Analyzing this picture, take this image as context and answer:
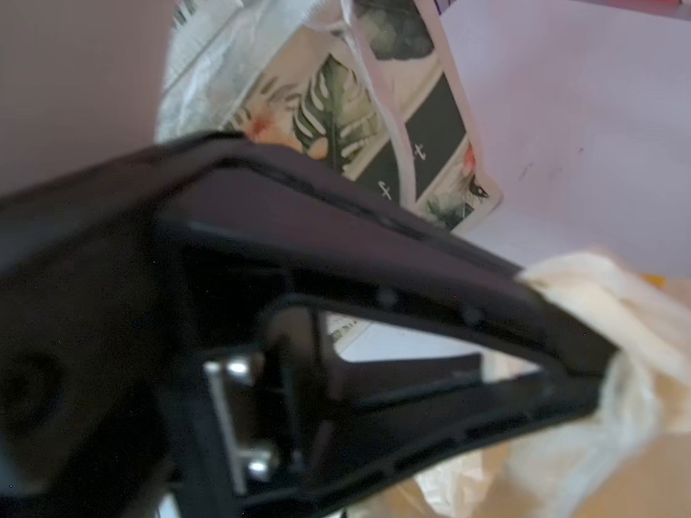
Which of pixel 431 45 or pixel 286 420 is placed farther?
pixel 431 45

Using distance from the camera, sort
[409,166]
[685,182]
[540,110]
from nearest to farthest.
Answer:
[409,166] < [685,182] < [540,110]

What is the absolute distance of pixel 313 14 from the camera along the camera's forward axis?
8.82 inches

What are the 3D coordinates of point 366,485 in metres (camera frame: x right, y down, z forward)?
(0.004, 0.041, 0.077)

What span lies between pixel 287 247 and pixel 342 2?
0.688 feet

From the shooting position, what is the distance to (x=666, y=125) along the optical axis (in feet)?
1.17

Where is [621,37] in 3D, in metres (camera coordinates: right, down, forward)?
(0.290, -0.216, 0.438)

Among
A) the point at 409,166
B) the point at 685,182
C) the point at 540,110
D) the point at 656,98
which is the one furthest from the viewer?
the point at 540,110

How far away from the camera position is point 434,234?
2.99 inches

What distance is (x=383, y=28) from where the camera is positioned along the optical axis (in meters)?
0.28

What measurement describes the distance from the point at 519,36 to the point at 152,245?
0.58 metres

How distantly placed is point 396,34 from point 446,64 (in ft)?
0.16

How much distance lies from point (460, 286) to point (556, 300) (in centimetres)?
1.9

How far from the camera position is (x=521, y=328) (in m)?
0.07

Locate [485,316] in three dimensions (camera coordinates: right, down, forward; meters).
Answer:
(0.024, 0.009, 0.068)

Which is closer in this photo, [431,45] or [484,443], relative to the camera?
[484,443]

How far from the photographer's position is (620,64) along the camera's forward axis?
16.47 inches

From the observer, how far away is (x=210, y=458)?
0.07 m

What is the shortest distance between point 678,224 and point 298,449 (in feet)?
1.17

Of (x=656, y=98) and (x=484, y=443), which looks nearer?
(x=484, y=443)

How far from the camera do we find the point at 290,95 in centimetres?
25.3

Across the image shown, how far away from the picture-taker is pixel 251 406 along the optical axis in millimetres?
73
